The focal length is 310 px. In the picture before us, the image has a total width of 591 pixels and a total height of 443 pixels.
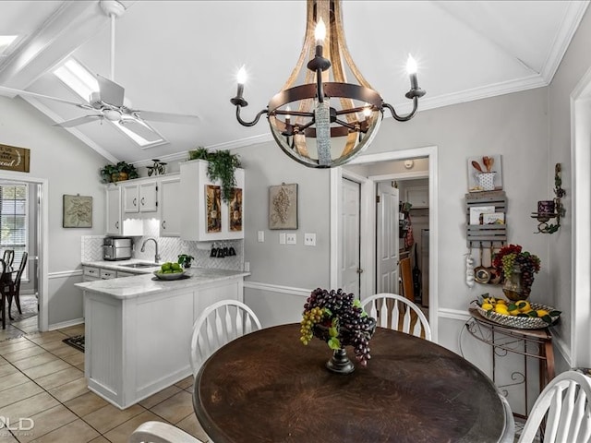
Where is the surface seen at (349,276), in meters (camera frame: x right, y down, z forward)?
(0.65, 0.66, 3.73)

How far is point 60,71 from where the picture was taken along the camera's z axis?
3.65 metres

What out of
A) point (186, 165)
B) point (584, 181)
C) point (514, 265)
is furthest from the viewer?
point (186, 165)

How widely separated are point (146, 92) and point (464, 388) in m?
3.84

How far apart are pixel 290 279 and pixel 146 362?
1546 mm

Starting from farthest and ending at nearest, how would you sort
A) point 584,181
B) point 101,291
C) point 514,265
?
point 101,291, point 514,265, point 584,181

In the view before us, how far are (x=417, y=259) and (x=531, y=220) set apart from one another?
3.74m

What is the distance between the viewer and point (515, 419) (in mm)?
2271

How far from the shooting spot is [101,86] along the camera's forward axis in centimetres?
215

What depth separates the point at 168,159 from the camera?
4590 millimetres

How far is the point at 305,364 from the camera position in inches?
56.1

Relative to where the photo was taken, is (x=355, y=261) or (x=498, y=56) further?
(x=355, y=261)

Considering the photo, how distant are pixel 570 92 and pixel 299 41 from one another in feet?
6.01

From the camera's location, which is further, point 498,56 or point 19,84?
point 19,84

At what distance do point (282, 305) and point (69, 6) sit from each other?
3284mm

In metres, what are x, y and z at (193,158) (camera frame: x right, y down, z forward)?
(-1.18, -0.73, 3.59)

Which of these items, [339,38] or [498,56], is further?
[498,56]

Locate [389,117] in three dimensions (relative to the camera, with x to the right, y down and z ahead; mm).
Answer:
(857, -950, 2852)

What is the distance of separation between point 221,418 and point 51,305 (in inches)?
185

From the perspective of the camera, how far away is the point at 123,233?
15.8 feet

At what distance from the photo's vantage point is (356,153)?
4.26 feet

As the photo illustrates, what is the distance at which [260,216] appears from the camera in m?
3.70

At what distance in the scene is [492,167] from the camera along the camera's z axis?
7.68 feet
